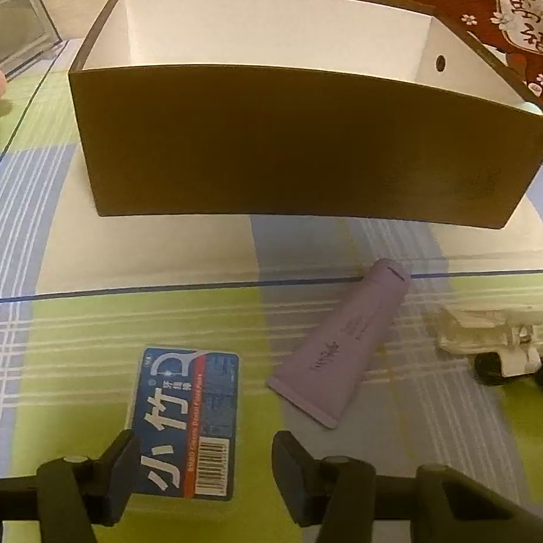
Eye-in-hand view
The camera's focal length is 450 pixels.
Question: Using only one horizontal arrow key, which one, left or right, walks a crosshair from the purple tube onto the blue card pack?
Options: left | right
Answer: left

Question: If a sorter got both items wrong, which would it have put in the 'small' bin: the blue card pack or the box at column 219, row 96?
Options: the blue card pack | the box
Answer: the box

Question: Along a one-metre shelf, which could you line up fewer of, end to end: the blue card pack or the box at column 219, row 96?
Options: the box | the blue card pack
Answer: the box

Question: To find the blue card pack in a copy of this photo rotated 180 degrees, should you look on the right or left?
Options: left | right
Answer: right

